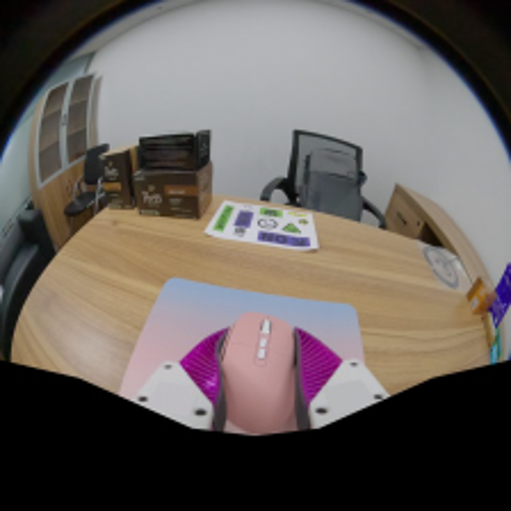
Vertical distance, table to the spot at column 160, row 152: 13.6 cm
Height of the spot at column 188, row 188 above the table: 6.6 cm
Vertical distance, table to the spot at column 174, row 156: 12.6 cm
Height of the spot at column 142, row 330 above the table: 0.0 cm
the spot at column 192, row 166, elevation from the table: 10.6 cm
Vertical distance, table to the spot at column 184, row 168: 10.3 cm
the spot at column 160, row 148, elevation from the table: 14.4 cm
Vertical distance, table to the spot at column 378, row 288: 0.0 cm
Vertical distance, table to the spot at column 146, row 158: 12.5 cm
